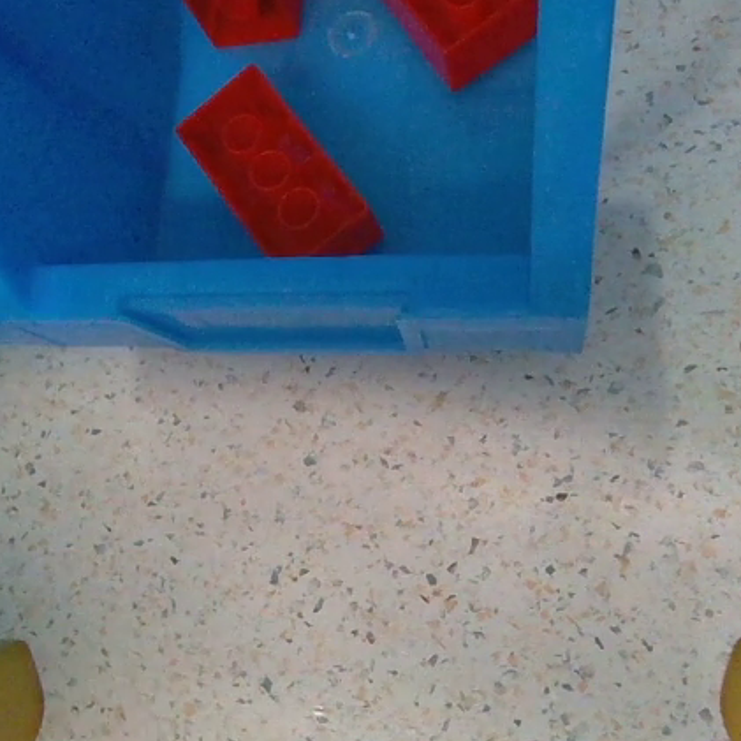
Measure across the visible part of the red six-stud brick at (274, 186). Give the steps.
True span: about 3.1 cm
Opposite edges: (236, 217), (321, 148)
Apparent span = sqrt((321 - 236)^2 + (217 - 148)^2) = 109 px
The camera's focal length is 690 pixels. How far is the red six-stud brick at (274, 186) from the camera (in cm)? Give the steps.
Depth = focal length * true span / apparent span = 690 * 3.1 / 109 = 19.6 cm
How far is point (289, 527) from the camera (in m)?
0.210
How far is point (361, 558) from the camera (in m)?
0.203
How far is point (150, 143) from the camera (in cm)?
22.6
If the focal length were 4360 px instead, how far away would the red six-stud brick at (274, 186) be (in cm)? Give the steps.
Depth = focal length * true span / apparent span = 4360 * 3.1 / 109 = 124.0 cm
